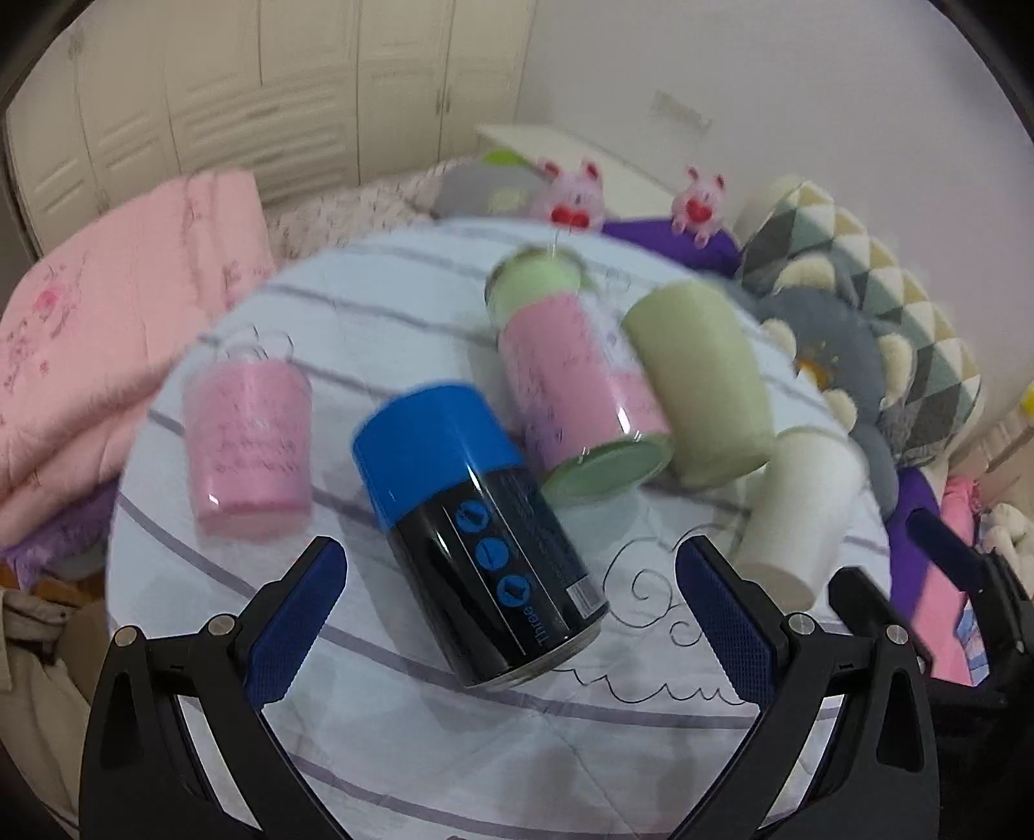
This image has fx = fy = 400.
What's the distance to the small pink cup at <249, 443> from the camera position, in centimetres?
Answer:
13.5
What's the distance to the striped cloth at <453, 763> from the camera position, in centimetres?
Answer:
12.1
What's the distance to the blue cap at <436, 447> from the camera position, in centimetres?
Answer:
13.9
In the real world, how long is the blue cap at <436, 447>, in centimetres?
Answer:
5.7
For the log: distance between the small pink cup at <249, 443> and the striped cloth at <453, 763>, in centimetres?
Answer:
15.7
